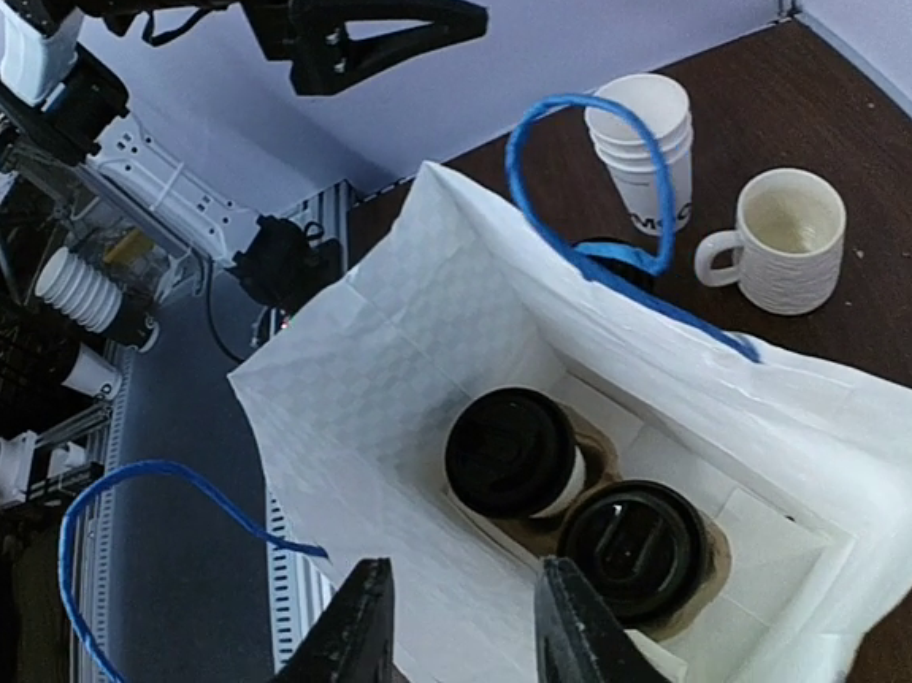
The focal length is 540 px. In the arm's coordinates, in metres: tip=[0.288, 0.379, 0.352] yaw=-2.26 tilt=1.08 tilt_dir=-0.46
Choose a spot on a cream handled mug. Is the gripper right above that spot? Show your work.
Cream handled mug: at (787, 286)
Spot straight below the gripper: (637, 609)
Gap right in the image ≈ 0.166 m
Gap up in the image ≈ 0.217 m
Image right, in the arm's axes = (cos(yaw), sin(yaw)) = (cos(-2.26), sin(-2.26)) = (-0.636, -0.772)
Image up, in the arm's axes = (-sin(yaw), cos(yaw)) = (0.772, -0.636)
Move = gap right · image right + gap up · image up = 0.166 · (-0.636, -0.772) + 0.217 · (0.772, -0.636) = (0.062, -0.266) m
New position = tip + move = (0.288, 0.379) + (0.062, -0.266) = (0.350, 0.113) m
Distance to move = √(0.062² + (-0.266)²) = 0.273 m
Lined up (within 0.02 m)? 0.273 ≥ 0.02, so no
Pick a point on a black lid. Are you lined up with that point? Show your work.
Black lid: at (513, 449)
Spot straight below the gripper: (637, 609)
Gap right in the image ≈ -0.055 m
Gap up in the image ≈ 0.106 m
Image right, in the arm's axes = (cos(yaw), sin(yaw)) = (cos(-2.26), sin(-2.26)) = (-0.636, -0.772)
Image up, in the arm's axes = (-sin(yaw), cos(yaw)) = (0.772, -0.636)
Move = gap right · image right + gap up · image up = -0.055 · (-0.636, -0.772) + 0.106 · (0.772, -0.636) = (0.117, -0.025) m
New position = tip + move = (0.288, 0.379) + (0.117, -0.025) = (0.405, 0.354) m
Distance to move = √(0.117² + (-0.025)²) = 0.120 m
Lined up (within 0.02 m)? 0.120 ≥ 0.02, so no
